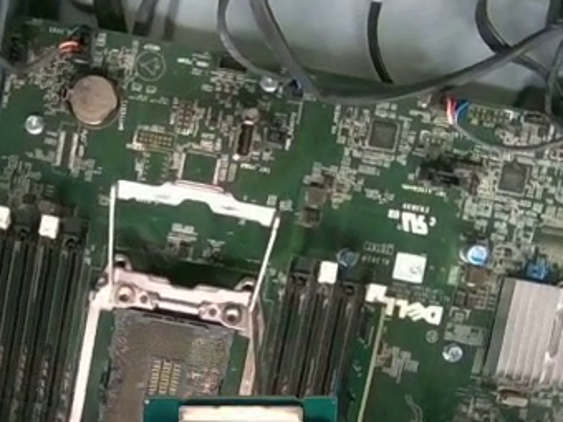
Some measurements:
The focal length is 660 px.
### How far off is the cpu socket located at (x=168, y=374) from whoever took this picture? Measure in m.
0.278 meters

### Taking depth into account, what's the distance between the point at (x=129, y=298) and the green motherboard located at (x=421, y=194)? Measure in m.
0.133 meters

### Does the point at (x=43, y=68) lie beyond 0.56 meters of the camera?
No

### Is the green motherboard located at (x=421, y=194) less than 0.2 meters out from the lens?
No

